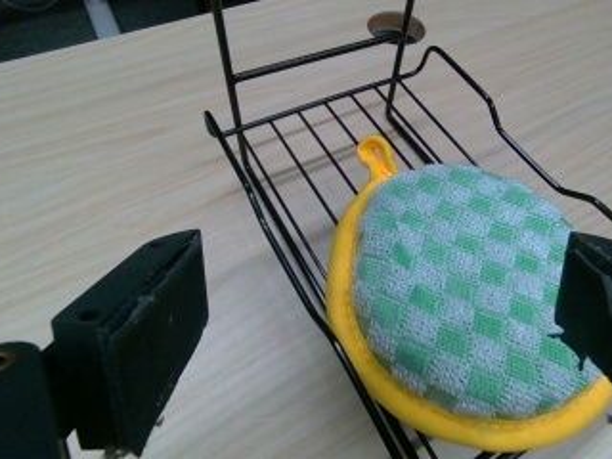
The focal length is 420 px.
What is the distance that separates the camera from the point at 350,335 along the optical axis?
0.15 meters

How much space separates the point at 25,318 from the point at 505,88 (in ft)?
1.11

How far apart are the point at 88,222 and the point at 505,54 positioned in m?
0.33

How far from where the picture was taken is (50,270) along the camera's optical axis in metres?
0.23

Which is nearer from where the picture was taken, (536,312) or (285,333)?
(536,312)

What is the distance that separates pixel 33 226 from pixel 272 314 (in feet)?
0.47

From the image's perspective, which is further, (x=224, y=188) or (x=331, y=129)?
(x=331, y=129)

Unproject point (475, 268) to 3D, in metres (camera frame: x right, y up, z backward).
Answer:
(0.063, -0.015, -0.149)

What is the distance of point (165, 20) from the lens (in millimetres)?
1379

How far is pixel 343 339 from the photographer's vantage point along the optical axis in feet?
0.49

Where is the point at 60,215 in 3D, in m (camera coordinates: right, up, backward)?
(-0.137, 0.008, -0.246)

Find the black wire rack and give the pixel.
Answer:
(255, 192)

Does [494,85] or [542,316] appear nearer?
[542,316]

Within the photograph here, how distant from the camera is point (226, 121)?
0.28 m

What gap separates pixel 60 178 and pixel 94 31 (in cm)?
133.8

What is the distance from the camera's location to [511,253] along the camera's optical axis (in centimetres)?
15.3

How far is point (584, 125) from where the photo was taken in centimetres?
28.3

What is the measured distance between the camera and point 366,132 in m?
0.28

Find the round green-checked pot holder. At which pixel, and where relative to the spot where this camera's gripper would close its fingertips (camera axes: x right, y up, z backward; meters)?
(459, 306), offset (0.034, -0.020, -0.029)
